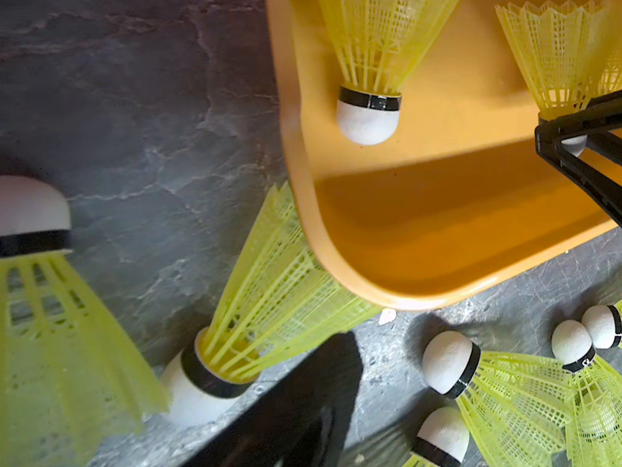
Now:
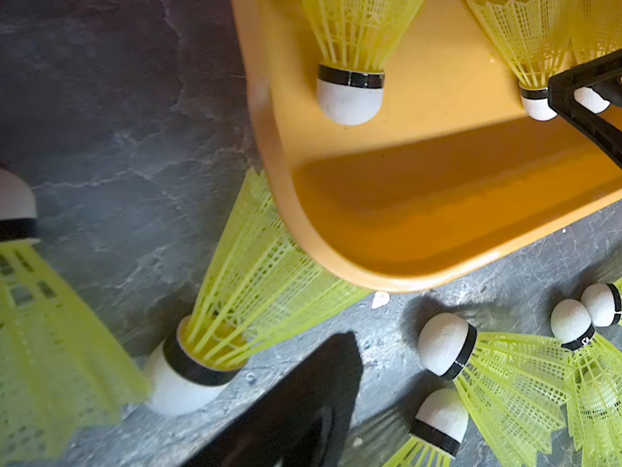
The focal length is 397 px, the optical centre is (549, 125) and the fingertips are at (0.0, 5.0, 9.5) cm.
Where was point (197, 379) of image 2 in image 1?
[213, 391]
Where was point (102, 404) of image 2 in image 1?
[126, 414]
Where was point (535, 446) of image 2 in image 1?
out of view
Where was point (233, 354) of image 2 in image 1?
[247, 368]
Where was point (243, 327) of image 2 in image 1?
[260, 341]
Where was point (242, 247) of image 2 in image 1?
[263, 263]
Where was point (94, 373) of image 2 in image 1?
[120, 383]
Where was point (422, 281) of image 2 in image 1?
[430, 300]
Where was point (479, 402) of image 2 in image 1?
[481, 421]
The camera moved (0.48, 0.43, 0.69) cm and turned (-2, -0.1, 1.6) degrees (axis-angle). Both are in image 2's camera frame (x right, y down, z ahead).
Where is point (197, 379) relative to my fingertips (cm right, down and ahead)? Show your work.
Same point in image 1: (213, 391)
Lens distortion: small
Corrected for the turn = (213, 391) rotated by (2, 0.1, -1.6) degrees = (229, 380)
Disparity in x = 229 - 197 = 32 px
Pixels from centre = 229 - 549 = -320 px
Depth = (focal length * move right - pixels from centre * move ahead) / disparity = (397 * 0.48 - (-320) * 0.69) / 32 = (190.56 - (-220.8)) / 32 = 411.36 / 32 = 12.9 cm
Right of the camera: about -11.5 cm
Down from the camera: about 7.8 cm
From the fingertips = (right, down, depth) - fingertips = (-11.5, 7.8, 12.9) - (0.0, 5.0, 9.5) = (-11.5, 2.8, 3.4) cm
Between the fingers? no
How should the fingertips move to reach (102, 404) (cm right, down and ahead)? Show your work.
Same point in image 1: (126, 414)
Lens distortion: small
Corrected for the turn = (126, 414) rotated by (2, 0.1, -1.6) degrees = (146, 404)
Disparity in x = 146 - 102 = 44 px
Pixels from centre = 146 - 549 = -403 px
Depth = (focal length * move right - pixels from centre * move ahead) / disparity = (397 * 0.48 - (-403) * 0.69) / 44 = (190.56 - (-278.07)) / 44 = 468.63 / 44 = 10.7 cm
Right of the camera: about -12.1 cm
Down from the camera: about 7.1 cm
From the fingertips = (right, down, depth) - fingertips = (-12.1, 7.1, 10.7) - (0.0, 5.0, 9.5) = (-12.1, 2.1, 1.2) cm
Between the fingers? no
